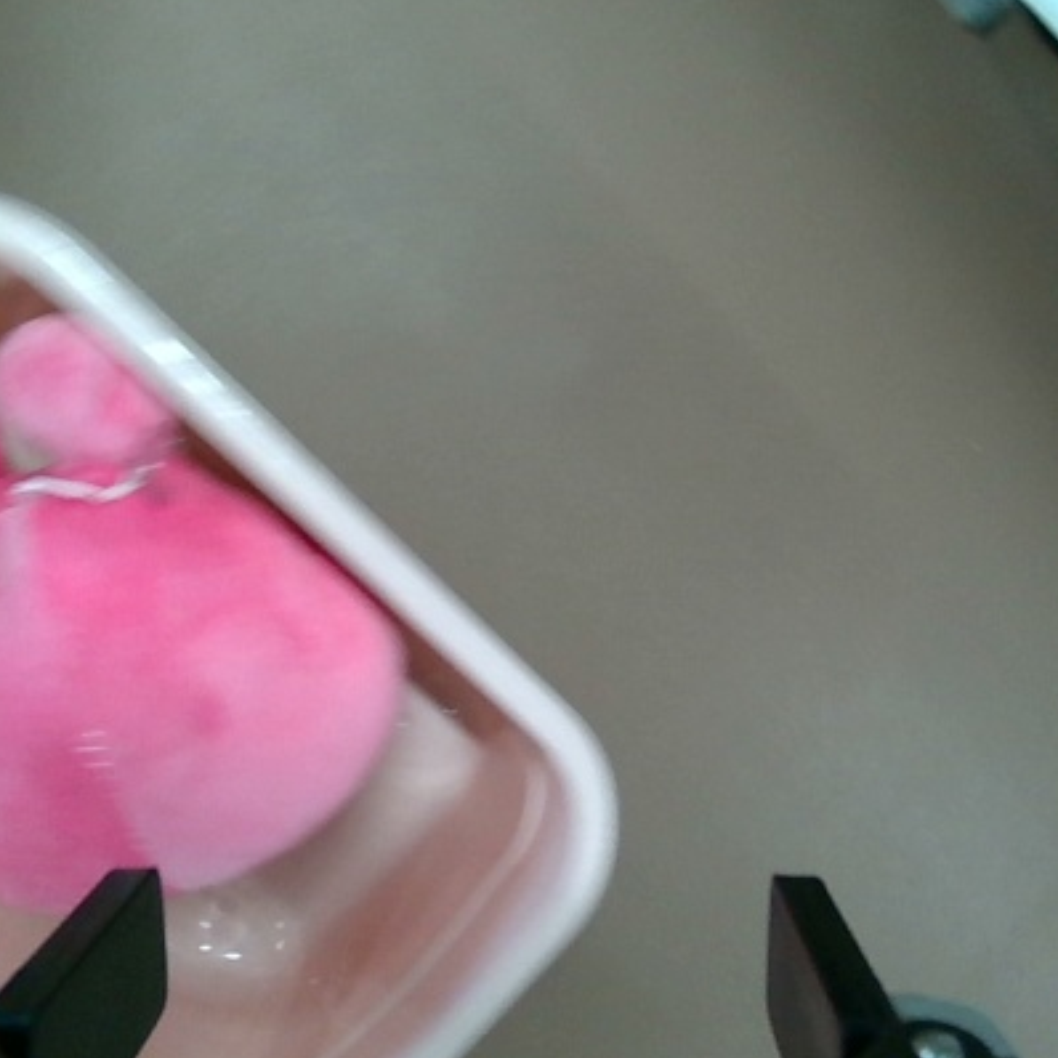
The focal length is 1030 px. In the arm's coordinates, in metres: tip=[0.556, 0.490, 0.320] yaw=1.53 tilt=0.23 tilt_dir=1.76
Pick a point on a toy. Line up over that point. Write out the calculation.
Toy: pixel (147, 681)
Spot straight below the gripper: (381, 661)
Error right in the image: about -0.075 m
Error up in the image: about 0.002 m
Image right, in the arm's axes = (cos(yaw), sin(yaw)) = (cos(1.53), sin(1.53)) = (0.041, 0.999)
Image up, in the arm's axes = (-sin(yaw), cos(yaw)) = (-0.999, 0.041)
Move = error right * image right + error up * image up = -0.075 * (0.041, 0.999) + 0.002 * (-0.999, 0.041) = (-0.005, -0.075) m
Goal = tip + move = (0.556, 0.490) + (-0.005, -0.075) = (0.551, 0.415) m
Length of the move = sqrt((-0.005)^2 + (-0.075)^2) = 0.075 m
Lined up to begin with (within 0.02 m)? 0.075 >= 0.02, so no
